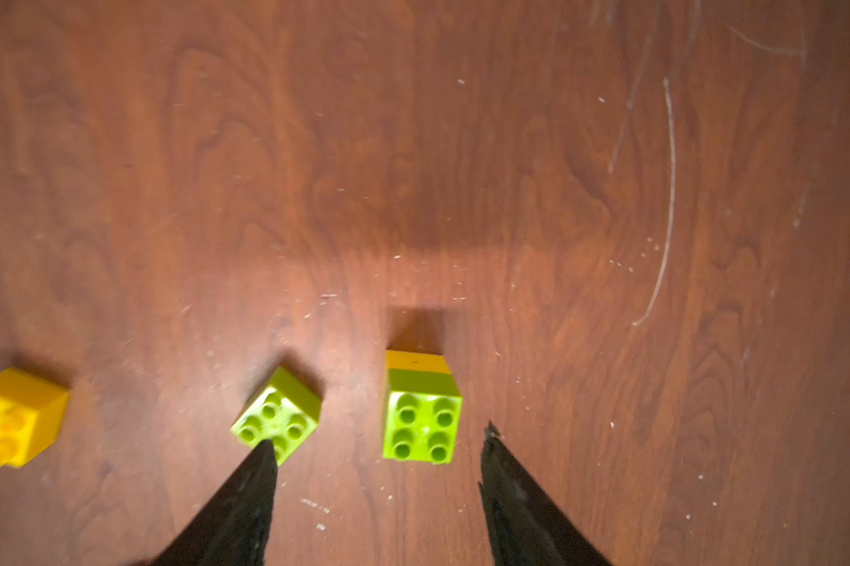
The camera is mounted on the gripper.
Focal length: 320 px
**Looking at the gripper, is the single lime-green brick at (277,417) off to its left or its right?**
Left

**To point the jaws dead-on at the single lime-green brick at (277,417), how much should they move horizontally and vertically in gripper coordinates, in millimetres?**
Left: 53 mm, down: 34 mm

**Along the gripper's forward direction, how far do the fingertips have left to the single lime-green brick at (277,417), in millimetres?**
45 mm

